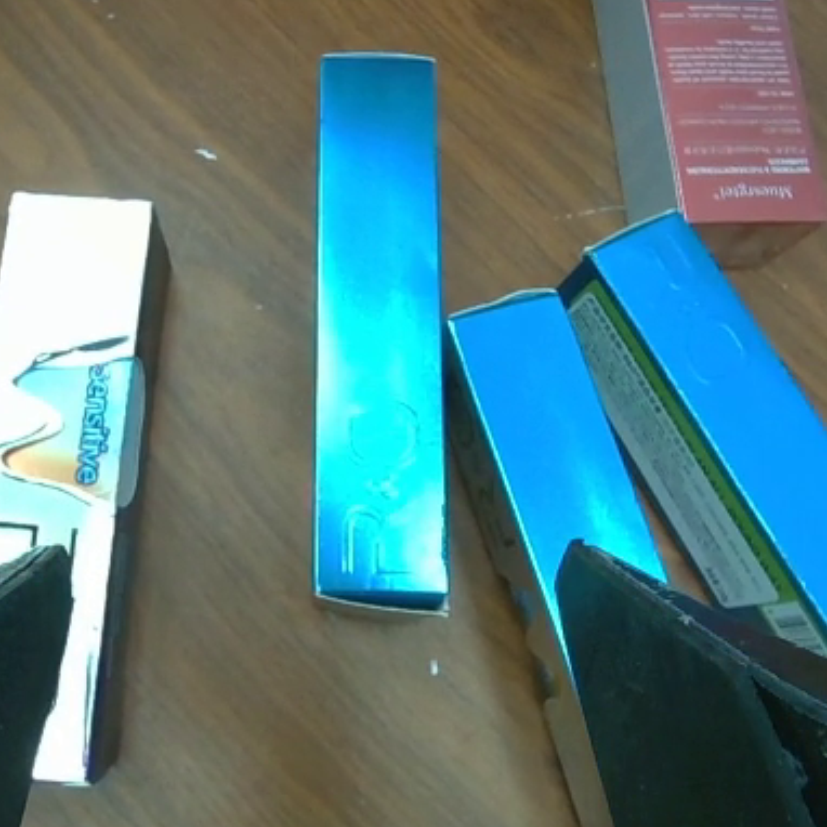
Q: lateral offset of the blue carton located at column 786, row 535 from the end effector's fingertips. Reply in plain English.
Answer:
That's 14.9 cm to the right.
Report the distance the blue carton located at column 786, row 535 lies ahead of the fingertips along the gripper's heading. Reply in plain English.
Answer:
7.1 cm from the fingertips.
